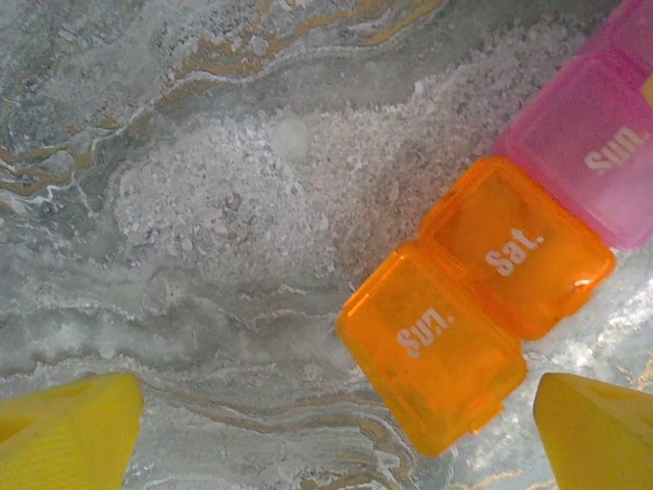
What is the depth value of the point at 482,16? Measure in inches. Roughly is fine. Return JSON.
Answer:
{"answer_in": 4}
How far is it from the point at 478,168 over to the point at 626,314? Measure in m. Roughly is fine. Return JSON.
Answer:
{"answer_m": 0.07}
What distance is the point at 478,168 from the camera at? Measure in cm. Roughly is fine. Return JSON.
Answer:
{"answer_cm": 9}
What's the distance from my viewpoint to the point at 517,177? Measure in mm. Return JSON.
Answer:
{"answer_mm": 90}
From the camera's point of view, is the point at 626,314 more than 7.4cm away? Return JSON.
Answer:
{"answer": true}
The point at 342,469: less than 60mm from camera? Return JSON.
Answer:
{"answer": false}
